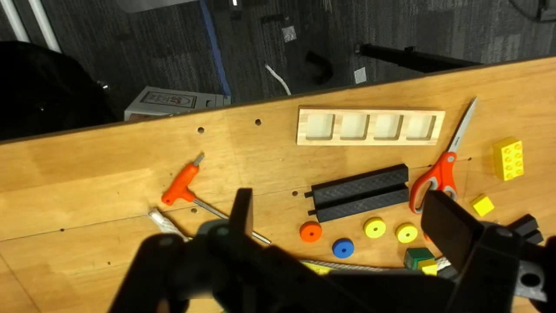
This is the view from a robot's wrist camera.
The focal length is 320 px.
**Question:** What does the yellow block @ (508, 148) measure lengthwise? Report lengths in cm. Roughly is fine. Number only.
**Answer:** 7

